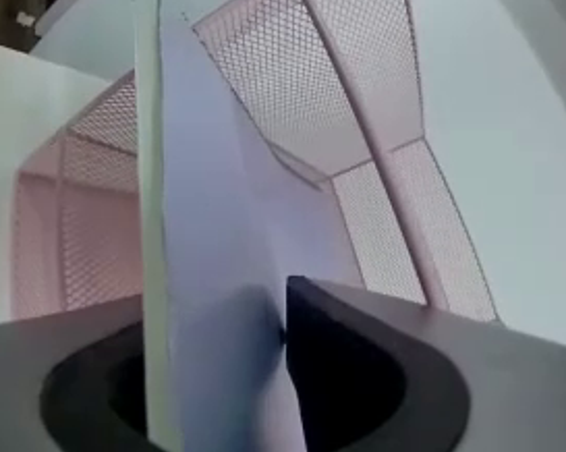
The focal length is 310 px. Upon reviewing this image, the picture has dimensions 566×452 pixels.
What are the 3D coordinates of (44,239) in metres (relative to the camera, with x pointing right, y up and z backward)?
(-0.179, -0.021, -0.208)

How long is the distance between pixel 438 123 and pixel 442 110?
0.024m

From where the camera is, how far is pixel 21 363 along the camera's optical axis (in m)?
0.053

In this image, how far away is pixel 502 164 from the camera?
499mm

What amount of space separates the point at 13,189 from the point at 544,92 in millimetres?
757

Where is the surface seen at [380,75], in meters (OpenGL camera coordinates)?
(0.071, 0.102, -0.199)

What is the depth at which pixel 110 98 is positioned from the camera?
0.468 feet

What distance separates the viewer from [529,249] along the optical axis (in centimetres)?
50.8

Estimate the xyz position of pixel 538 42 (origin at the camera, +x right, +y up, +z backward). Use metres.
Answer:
(0.489, 0.298, -0.430)

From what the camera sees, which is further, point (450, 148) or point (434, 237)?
point (450, 148)

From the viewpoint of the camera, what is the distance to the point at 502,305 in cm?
54.0

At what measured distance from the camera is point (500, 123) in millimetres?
487

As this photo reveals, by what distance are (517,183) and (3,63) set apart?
2.403 feet

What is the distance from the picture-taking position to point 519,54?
17.63 inches

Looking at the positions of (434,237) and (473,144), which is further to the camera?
(473,144)

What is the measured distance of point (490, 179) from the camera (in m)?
0.511

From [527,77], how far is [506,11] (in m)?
0.136

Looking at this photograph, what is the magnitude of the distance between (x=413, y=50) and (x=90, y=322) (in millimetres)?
221

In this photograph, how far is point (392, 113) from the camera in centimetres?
26.8

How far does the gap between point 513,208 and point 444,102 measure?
0.743ft
